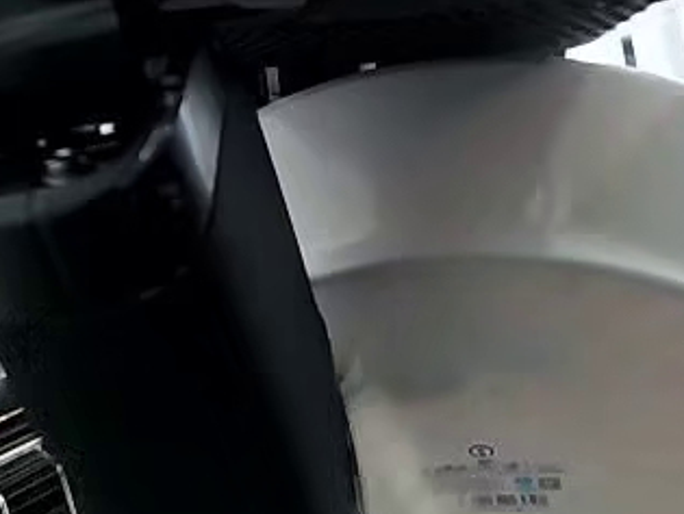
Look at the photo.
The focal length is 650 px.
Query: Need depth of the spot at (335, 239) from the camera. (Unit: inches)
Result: 3.9 inches.
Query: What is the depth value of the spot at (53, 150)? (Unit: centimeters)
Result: 6.0 centimeters.
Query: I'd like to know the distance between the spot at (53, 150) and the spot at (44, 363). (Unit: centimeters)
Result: 2.1 centimeters.
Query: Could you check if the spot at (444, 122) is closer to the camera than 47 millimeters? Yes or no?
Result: No.
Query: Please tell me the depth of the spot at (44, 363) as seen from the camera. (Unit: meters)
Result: 0.065 meters.
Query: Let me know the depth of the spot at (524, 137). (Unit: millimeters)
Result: 100 millimeters.
